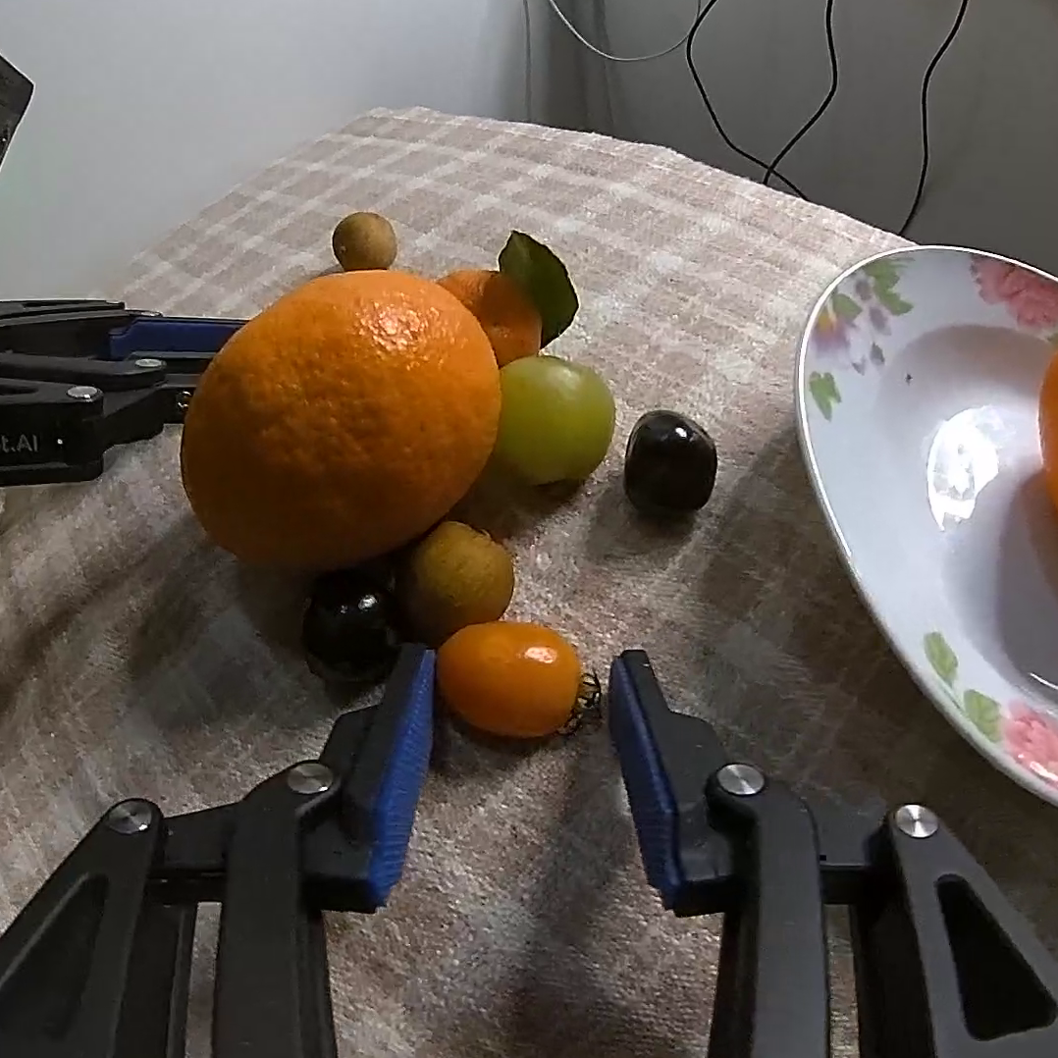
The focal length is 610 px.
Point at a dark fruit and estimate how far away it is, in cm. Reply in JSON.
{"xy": [672, 461], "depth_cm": 13.4}
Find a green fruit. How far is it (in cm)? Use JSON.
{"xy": [558, 407], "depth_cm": 14.3}
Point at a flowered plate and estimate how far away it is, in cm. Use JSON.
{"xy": [929, 509], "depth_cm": 12.8}
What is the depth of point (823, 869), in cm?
6.1
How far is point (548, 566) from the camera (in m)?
0.14
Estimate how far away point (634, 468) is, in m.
0.14
